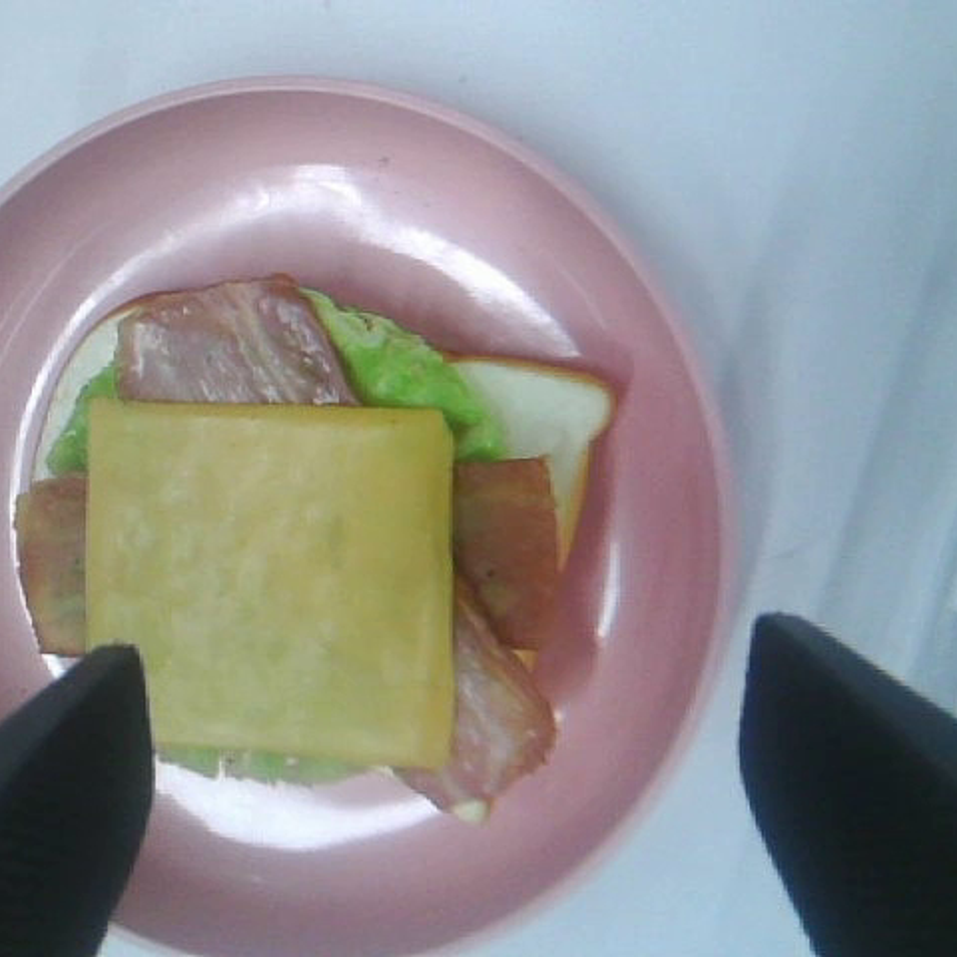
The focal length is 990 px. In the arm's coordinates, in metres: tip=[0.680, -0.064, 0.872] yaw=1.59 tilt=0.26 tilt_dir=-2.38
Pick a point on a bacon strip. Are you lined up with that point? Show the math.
Bacon strip: pixel (230, 339)
Where the gripper would land: (497, 511)
Offset right in the picture ≈ -0.061 m
Offset up in the picture ≈ 0.035 m
Picture right, in the arm's axes = (cos(yaw), sin(yaw)) = (cos(1.59), sin(1.59)) = (-0.019, 1.000)
Picture up, in the arm's axes = (-sin(yaw), cos(yaw)) = (-1.000, -0.019)
Move = offset right × picture right + offset up × picture up = -0.061 × (-0.019, 1.000) + 0.035 × (-1.000, -0.019) = (-0.034, -0.062) m
Target = tip + move = (0.680, -0.064) + (-0.034, -0.062) = (0.646, -0.126) m
Distance to move = √((-0.034)² + (-0.062)²) = 0.071 m
Lined up (within 0.02 m)? 0.071 ≥ 0.02, so no
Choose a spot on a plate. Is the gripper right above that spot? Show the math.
Plate: pixel (389, 200)
Where the gripper would land: (497, 511)
Offset right in the picture ≈ -0.031 m
Offset up in the picture ≈ 0.068 m
Picture right, in the arm's axes = (cos(yaw), sin(yaw)) = (cos(1.59), sin(1.59)) = (-0.019, 1.000)
Picture up, in the arm's axes = (-sin(yaw), cos(yaw)) = (-1.000, -0.019)
Move = offset right × picture right + offset up × picture up = -0.031 × (-0.019, 1.000) + 0.068 × (-1.000, -0.019) = (-0.067, -0.032) m
Target = tip + move = (0.680, -0.064) + (-0.067, -0.032) = (0.613, -0.096) m
Distance to move = √((-0.067)² + (-0.032)²) = 0.074 m
Lined up (within 0.02 m)? 0.074 ≥ 0.02, so no
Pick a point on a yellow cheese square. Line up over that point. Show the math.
Yellow cheese square: pixel (270, 559)
Where the gripper would land: (497, 511)
Offset right in the picture ≈ -0.049 m
Offset up in the picture ≈ -0.011 m
Picture right, in the arm's axes = (cos(yaw), sin(yaw)) = (cos(1.59), sin(1.59)) = (-0.019, 1.000)
Picture up, in the arm's axes = (-sin(yaw), cos(yaw)) = (-1.000, -0.019)
Move = offset right × picture right + offset up × picture up = -0.049 × (-0.019, 1.000) + (-0.011) × (-1.000, -0.019) = (0.012, -0.049) m
Target = tip + move = (0.680, -0.064) + (0.012, -0.049) = (0.692, -0.113) m
Distance to move = √(0.012² + (-0.049)²) = 0.050 m
Lined up already (within 0.02 m)? 0.050 ≥ 0.02, so no
